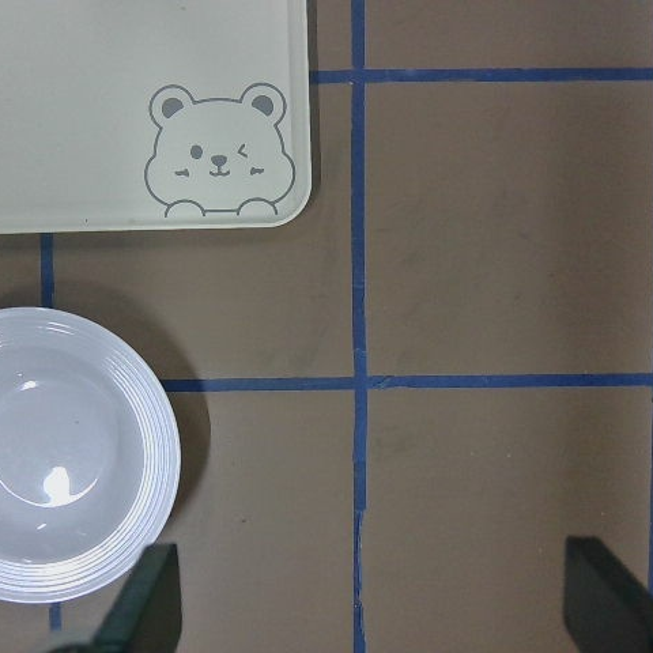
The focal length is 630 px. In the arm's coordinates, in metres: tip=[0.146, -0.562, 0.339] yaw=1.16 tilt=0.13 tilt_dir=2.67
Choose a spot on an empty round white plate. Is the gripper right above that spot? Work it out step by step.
Empty round white plate: at (26, 455)
Where the gripper would land: (335, 408)
Offset right in the image: about -0.242 m
Offset up in the image: about -0.029 m
Image right, in the arm's axes = (cos(yaw), sin(yaw)) = (cos(1.16), sin(1.16)) = (0.399, 0.917)
Image up, in the arm's axes = (-sin(yaw), cos(yaw)) = (-0.917, 0.399)
Move = offset right * image right + offset up * image up = -0.242 * (0.399, 0.917) + (-0.029) * (-0.917, 0.399) = (-0.070, -0.233) m
New position = tip + move = (0.146, -0.562) + (-0.070, -0.233) = (0.076, -0.795) m
Distance to move = sqrt((-0.070)^2 + (-0.233)^2) = 0.243 m
Lined up (within 0.02 m)? 0.243 >= 0.02, so no
